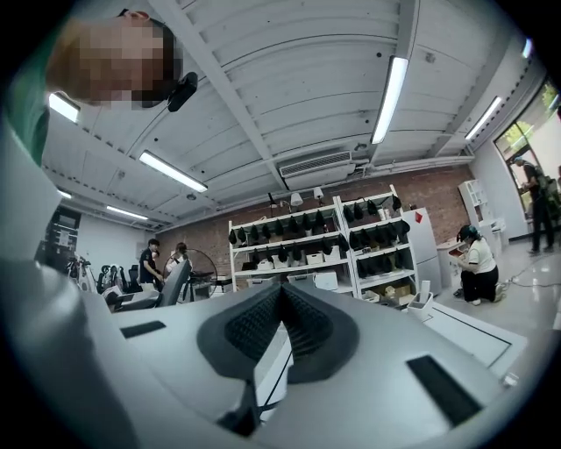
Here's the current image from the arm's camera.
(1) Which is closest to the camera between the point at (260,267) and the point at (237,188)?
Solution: Should be the point at (260,267).
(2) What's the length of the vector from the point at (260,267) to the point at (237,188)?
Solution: It's about 7.0 feet.
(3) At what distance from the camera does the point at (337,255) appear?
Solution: Looks like 6.5 feet.
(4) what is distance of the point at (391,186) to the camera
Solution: Estimated at 6.4 feet.
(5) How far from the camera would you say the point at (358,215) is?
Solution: 6.5 feet from the camera.
